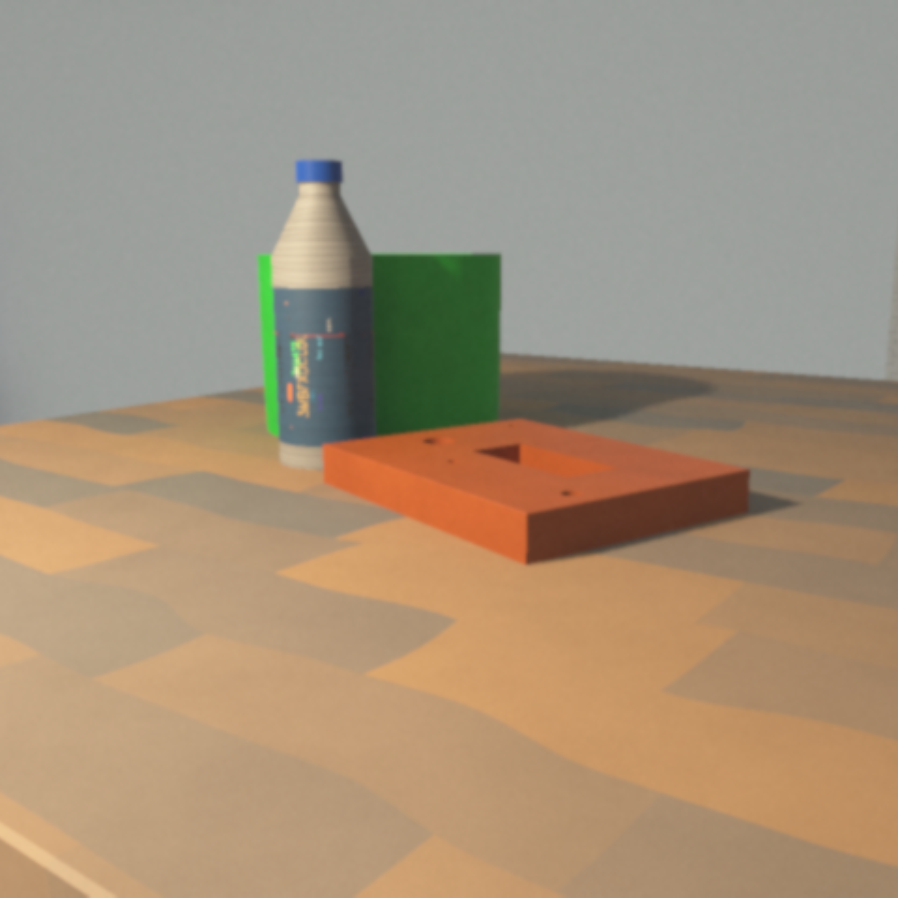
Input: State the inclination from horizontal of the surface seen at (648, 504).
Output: around 90°
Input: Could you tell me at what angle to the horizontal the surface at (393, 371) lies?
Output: around 89°
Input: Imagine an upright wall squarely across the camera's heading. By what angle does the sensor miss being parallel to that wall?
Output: around 12°
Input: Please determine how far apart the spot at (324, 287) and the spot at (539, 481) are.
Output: around 20.7 cm
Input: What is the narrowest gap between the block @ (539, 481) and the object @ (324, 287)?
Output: around 2.7 cm
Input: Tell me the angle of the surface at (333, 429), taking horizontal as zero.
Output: around 90°
